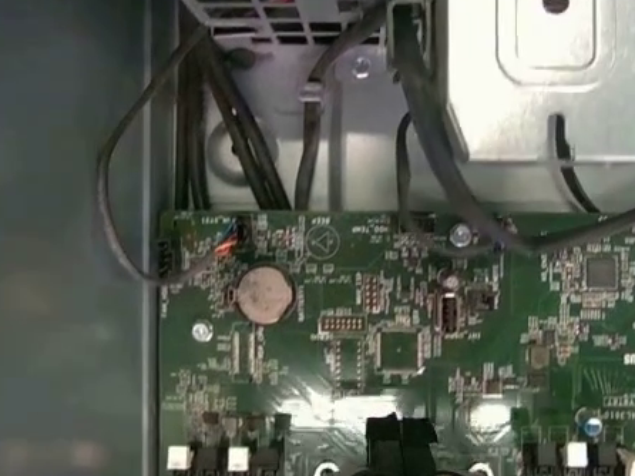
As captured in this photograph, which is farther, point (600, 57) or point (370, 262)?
point (370, 262)

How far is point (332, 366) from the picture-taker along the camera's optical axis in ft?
0.687

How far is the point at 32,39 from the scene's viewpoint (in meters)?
0.141

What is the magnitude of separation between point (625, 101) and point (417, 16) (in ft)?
0.186

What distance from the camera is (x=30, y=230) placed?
0.142 meters

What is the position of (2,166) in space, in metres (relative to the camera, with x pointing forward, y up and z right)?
(0.131, 0.016, -0.070)

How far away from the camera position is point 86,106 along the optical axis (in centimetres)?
16.7

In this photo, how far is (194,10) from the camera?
0.181 metres

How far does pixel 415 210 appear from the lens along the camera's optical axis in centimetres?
21.5

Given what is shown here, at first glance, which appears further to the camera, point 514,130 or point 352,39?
point 352,39

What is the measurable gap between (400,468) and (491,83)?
88 mm

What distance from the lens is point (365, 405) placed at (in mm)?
209

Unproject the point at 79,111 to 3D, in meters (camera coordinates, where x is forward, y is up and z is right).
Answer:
(0.163, 0.035, -0.066)

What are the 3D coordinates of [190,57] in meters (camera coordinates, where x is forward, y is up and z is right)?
(0.224, 0.071, -0.050)

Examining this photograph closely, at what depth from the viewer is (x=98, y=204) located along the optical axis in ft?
0.564

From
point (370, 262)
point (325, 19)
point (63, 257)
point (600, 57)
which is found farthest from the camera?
point (370, 262)

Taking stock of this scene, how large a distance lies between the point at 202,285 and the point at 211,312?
1.0 centimetres

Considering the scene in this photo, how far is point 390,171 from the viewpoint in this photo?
21.9 centimetres

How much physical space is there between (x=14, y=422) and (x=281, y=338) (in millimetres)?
93

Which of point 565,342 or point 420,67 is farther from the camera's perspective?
point 565,342

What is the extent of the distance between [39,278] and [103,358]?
0.141 feet

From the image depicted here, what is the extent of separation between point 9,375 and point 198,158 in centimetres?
11.4

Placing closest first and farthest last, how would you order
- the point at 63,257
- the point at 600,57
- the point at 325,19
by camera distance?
the point at 600,57 < the point at 63,257 < the point at 325,19
